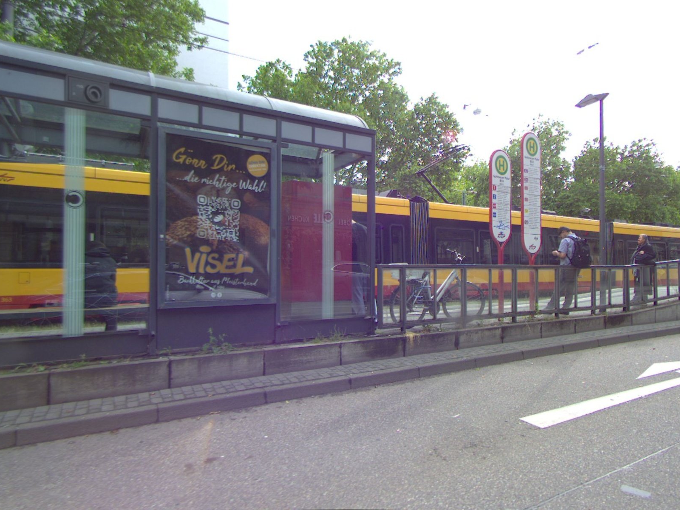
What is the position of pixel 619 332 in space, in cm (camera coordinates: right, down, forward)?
(521, 139, 765)

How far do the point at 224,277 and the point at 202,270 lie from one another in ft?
0.84

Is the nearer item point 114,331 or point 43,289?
point 114,331

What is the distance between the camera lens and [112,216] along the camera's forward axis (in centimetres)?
1137

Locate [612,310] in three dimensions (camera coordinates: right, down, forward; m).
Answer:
(5.57, 1.08, 8.38)

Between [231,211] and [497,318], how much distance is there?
466 centimetres

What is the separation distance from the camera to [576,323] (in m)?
7.75

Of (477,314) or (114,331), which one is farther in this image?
(477,314)

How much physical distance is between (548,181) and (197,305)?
207 ft

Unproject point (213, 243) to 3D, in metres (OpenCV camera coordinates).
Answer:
(-1.43, -0.13, 4.77)

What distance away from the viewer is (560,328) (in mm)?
7483

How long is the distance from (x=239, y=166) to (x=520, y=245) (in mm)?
5214

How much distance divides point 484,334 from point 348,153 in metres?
3.42

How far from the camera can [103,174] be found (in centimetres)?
925

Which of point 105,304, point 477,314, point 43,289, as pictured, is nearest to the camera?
point 105,304

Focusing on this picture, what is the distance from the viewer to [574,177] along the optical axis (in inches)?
2310

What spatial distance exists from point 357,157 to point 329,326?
227 cm

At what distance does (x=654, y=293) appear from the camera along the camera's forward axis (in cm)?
952

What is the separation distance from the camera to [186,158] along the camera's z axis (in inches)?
180

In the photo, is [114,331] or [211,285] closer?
[211,285]

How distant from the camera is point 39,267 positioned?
852 centimetres

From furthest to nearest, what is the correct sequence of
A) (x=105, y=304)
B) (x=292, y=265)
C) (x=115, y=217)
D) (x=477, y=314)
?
(x=115, y=217)
(x=477, y=314)
(x=292, y=265)
(x=105, y=304)

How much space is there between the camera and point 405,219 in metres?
13.2
